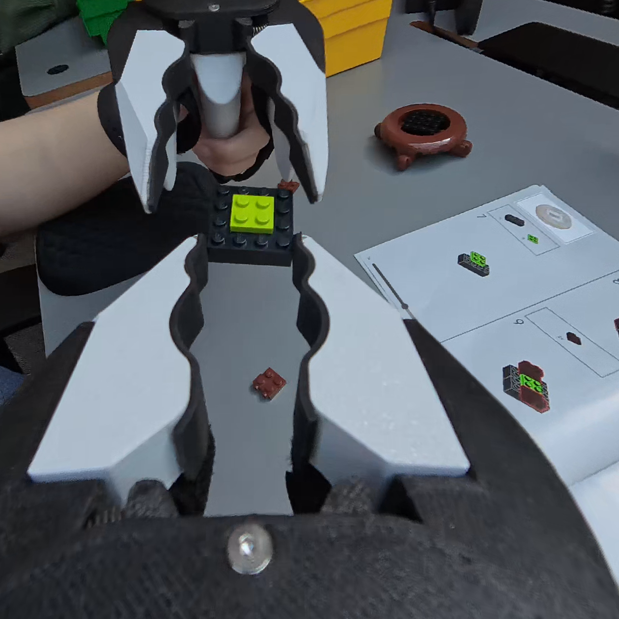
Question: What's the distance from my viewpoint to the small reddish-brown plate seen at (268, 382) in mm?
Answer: 268 mm

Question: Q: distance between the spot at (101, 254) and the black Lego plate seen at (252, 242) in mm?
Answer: 240 mm

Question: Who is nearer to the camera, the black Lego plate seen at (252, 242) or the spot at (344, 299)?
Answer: the spot at (344, 299)

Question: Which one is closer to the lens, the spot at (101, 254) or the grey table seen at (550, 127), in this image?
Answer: the spot at (101, 254)

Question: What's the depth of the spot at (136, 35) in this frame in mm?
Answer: 165 mm

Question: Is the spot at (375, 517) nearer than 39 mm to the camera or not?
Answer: no

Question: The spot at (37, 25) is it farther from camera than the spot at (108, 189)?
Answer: yes

